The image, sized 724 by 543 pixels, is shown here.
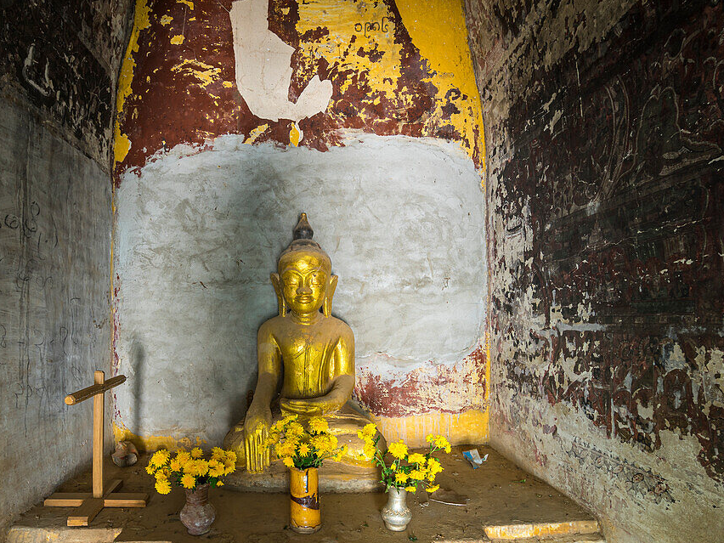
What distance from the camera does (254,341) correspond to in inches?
160

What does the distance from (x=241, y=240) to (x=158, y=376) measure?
1473 mm

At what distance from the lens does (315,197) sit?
4.17 m

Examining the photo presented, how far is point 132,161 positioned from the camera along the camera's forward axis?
3.96 metres

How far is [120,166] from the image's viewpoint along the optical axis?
13.0ft

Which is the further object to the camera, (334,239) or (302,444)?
(334,239)

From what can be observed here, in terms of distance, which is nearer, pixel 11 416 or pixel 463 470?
pixel 11 416

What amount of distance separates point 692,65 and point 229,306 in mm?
3562

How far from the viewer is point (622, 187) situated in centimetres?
267

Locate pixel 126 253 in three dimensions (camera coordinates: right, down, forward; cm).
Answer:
(-220, -16, 394)

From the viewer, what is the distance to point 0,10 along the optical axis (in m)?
2.49

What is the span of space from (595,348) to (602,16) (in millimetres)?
2003

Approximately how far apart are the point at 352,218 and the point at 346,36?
173 cm

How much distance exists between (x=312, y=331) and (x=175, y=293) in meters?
1.38

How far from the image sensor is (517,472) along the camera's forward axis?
3.64 m

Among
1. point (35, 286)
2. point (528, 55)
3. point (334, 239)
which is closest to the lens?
point (35, 286)

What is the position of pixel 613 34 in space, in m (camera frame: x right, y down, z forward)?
(1.44, -1.36, 2.70)

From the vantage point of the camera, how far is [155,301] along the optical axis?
3.95m

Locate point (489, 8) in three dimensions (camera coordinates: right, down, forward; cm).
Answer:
(108, -225, 394)

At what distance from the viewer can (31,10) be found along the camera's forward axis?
273 centimetres

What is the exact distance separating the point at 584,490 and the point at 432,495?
3.20 ft

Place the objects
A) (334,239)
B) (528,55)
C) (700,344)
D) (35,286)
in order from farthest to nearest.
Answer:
(334,239) > (528,55) > (35,286) > (700,344)

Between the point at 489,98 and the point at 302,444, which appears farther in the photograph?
the point at 489,98
